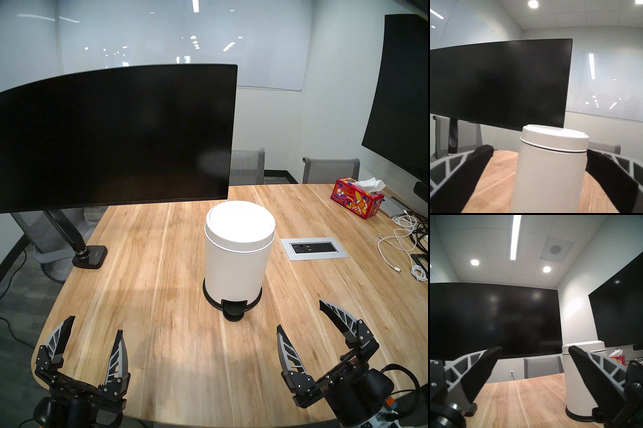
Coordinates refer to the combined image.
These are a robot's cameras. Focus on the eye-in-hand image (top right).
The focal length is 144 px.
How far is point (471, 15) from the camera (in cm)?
206.5
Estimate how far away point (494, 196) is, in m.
0.466
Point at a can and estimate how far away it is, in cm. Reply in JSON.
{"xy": [548, 189], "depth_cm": 27.9}
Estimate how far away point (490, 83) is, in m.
0.593
